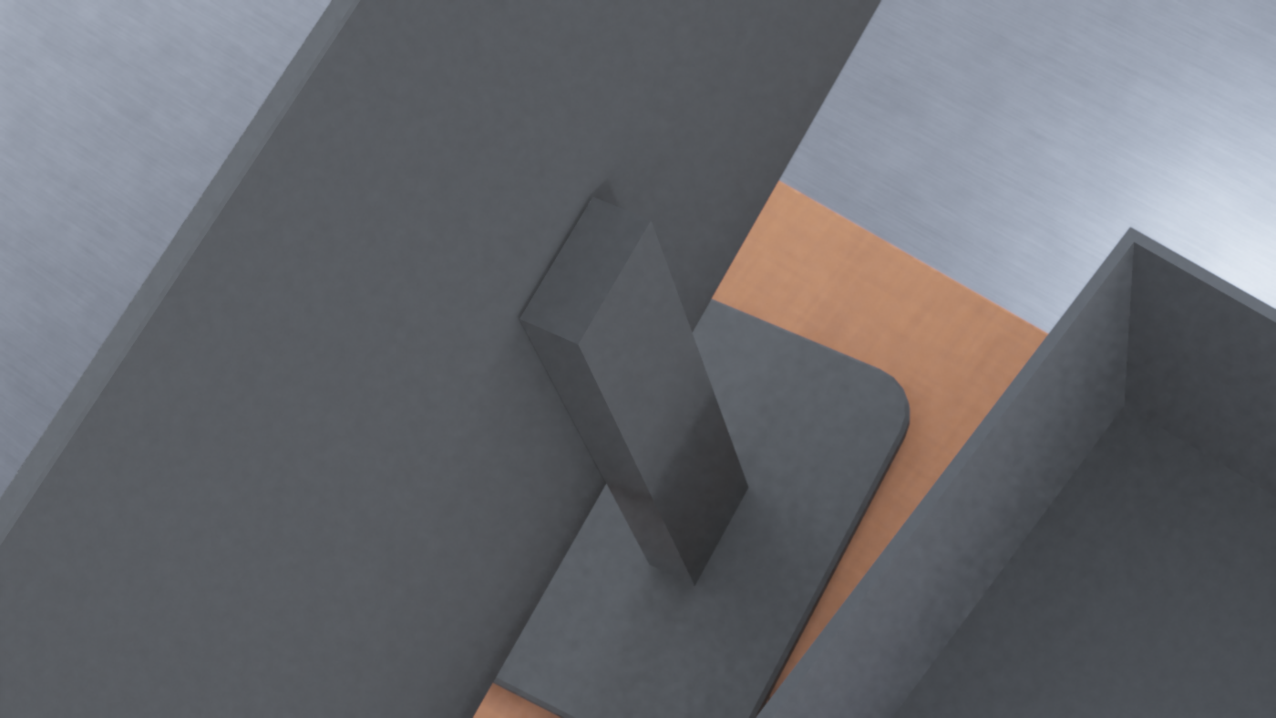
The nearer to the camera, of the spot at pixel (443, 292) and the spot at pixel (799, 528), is the spot at pixel (443, 292).
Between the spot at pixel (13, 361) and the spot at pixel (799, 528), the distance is 47 inches.
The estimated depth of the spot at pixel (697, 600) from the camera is 40 inches.
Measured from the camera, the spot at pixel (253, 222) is 23 inches away.
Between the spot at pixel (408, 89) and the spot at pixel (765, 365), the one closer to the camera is the spot at pixel (408, 89).
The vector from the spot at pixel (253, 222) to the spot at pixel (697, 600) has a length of 18 inches.
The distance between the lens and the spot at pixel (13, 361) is 79 inches.
